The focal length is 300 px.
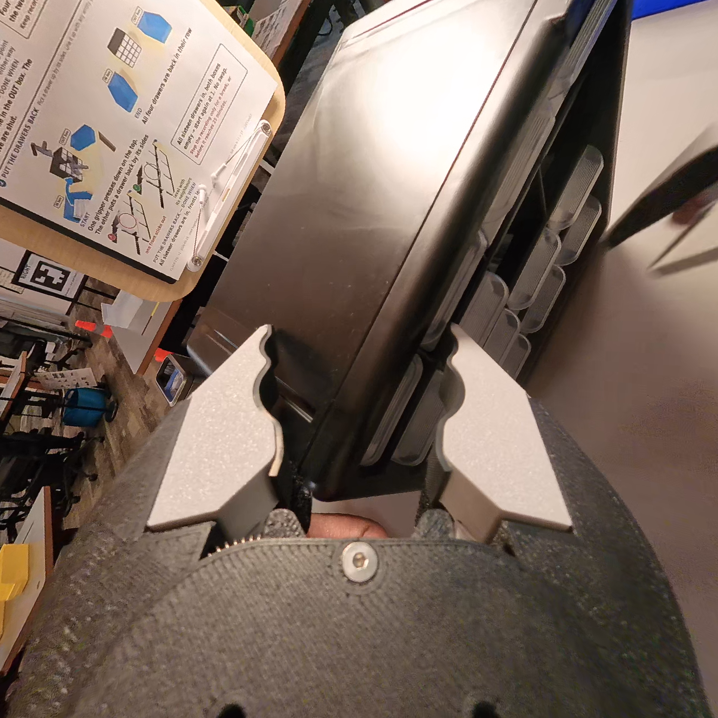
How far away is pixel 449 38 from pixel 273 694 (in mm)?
221

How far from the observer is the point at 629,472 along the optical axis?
21.8cm

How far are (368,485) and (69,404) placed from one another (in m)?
4.405

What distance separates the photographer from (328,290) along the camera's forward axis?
138 millimetres

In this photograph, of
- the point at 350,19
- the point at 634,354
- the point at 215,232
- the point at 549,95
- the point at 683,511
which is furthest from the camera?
the point at 350,19

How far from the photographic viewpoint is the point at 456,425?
81mm

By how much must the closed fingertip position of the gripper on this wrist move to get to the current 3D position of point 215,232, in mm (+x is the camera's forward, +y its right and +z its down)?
(238, -187, -148)

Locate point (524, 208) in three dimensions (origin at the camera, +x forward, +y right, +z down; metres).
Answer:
(0.191, 0.105, -0.095)

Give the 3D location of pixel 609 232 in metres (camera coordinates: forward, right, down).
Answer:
(0.150, 0.125, -0.063)

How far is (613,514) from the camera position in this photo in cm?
6.1

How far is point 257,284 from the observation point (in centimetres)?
17.7

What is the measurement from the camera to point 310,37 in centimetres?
146.0

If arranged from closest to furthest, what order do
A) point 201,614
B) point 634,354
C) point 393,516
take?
point 201,614 → point 634,354 → point 393,516

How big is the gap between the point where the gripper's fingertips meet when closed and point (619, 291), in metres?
0.244

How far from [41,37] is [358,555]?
0.504 m

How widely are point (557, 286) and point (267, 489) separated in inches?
10.17

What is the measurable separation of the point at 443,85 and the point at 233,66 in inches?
14.49

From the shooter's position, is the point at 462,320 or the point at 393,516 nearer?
the point at 462,320

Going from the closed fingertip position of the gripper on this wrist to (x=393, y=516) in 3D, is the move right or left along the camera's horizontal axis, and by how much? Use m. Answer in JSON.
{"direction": "right", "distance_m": 0.036}

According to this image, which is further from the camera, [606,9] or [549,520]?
[606,9]

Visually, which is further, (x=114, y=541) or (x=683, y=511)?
(x=683, y=511)

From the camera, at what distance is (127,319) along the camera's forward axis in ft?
5.513

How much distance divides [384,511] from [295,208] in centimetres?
29.2

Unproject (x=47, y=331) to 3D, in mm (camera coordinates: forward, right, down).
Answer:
(4327, -4477, -400)

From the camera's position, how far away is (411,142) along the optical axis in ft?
0.438

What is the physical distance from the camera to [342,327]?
12.6 centimetres

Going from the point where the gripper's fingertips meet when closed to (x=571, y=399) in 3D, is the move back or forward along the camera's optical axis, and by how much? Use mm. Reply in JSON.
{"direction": "forward", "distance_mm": 99}
